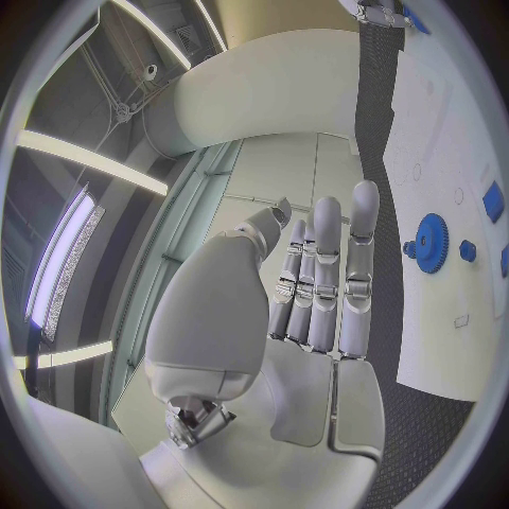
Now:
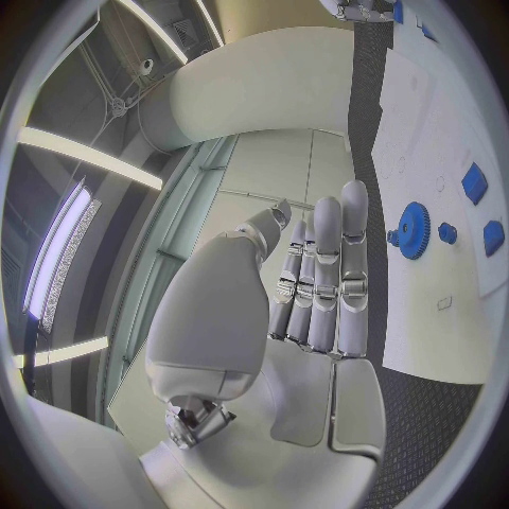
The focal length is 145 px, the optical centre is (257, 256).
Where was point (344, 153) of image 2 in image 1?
[349, 156]
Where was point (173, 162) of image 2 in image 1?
[178, 168]
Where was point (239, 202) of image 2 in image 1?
[244, 207]
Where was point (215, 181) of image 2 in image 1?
[220, 186]
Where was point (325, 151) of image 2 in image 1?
[330, 154]
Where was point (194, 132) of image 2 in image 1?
[199, 137]
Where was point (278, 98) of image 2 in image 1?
[283, 101]
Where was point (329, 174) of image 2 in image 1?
[335, 178]
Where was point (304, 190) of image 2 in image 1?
[310, 196]
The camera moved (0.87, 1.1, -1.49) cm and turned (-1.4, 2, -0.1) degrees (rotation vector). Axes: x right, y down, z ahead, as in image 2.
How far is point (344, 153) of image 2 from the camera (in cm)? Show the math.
Same point in image 1: (349, 156)
Lens distortion: too large to triangulate
Depth by eye ≈ 126.0 cm
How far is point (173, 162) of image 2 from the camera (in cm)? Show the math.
Same point in image 1: (178, 168)
Lens distortion: too large to triangulate
Depth by eye ≈ 154.7 cm
